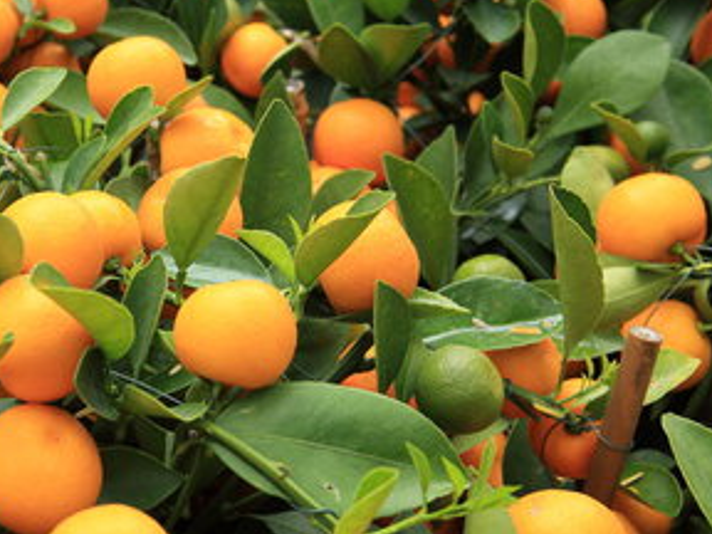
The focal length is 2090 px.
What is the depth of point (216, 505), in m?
0.63
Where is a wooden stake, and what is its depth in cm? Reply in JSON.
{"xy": [621, 414], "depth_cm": 65.1}
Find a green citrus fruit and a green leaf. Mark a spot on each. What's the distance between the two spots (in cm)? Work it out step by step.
Green citrus fruit: pixel (458, 389), depth ≈ 61.5 cm
Green leaf: pixel (330, 441), depth ≈ 59.2 cm
Gap across the image ≈ 4.3 cm
Depth gap = 61.5 - 59.2 = 2.3 cm
Straight-line distance = sqrt(gap across the image^2 + depth gap^2) = sqrt(4.3^2 + 2.3^2) = 4.9 cm
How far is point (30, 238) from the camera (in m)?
0.61
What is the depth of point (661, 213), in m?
0.74
